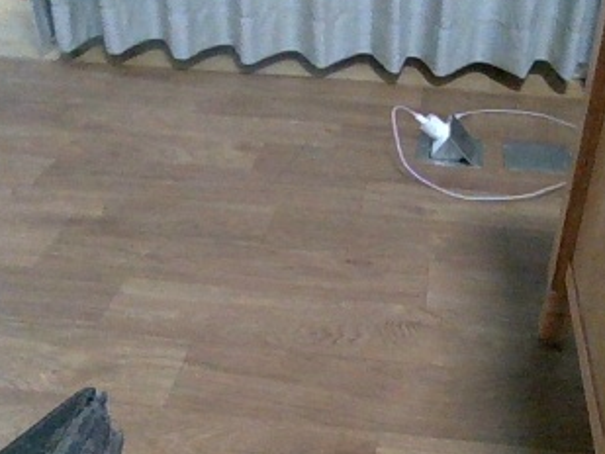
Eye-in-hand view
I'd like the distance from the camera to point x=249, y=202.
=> The camera sees point x=249, y=202 at a depth of 126.4 cm.
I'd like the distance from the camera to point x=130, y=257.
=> The camera sees point x=130, y=257 at a depth of 112.6 cm.
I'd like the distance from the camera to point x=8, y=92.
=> The camera sees point x=8, y=92 at a depth of 162.4 cm.
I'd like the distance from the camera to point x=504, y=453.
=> The camera sees point x=504, y=453 at a depth of 81.3 cm.
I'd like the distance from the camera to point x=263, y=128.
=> The camera sees point x=263, y=128 at a depth of 150.9 cm.
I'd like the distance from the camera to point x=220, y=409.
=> The camera sees point x=220, y=409 at a depth of 87.3 cm.
